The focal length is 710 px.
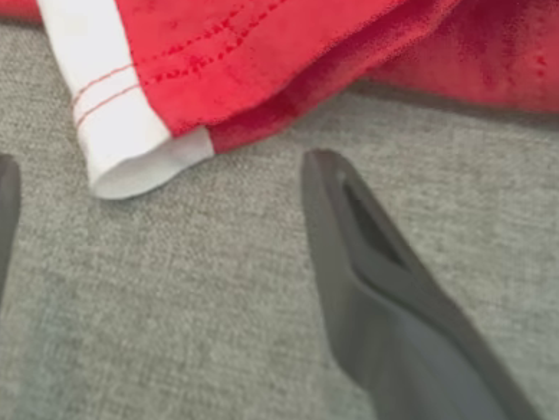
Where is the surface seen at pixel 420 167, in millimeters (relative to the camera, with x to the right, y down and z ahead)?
(24, -8, 132)

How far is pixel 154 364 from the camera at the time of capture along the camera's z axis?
4.59 inches

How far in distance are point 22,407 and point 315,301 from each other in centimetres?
5.0

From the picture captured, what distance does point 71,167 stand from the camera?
131 mm

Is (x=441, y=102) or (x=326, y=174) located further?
(x=441, y=102)

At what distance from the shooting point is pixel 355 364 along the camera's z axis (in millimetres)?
91

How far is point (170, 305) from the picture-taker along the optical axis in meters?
0.12

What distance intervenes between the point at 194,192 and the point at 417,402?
6.3 centimetres

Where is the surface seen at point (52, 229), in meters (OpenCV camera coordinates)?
(-0.040, 0.004, 0.125)

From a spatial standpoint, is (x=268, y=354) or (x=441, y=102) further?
(x=441, y=102)

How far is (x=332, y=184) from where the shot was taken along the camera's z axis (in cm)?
10.1

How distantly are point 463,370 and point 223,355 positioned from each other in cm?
4.8

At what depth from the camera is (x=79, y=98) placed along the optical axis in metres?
0.12

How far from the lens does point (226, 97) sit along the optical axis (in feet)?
0.40

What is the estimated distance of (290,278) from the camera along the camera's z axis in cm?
12.3

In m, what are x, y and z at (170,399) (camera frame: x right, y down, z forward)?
(-0.017, 0.029, 0.115)

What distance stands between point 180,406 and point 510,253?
2.29 inches

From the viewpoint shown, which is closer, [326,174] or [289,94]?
[326,174]

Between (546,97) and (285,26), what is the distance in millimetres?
45

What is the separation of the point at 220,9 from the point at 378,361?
68 millimetres

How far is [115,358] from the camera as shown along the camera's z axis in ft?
0.38
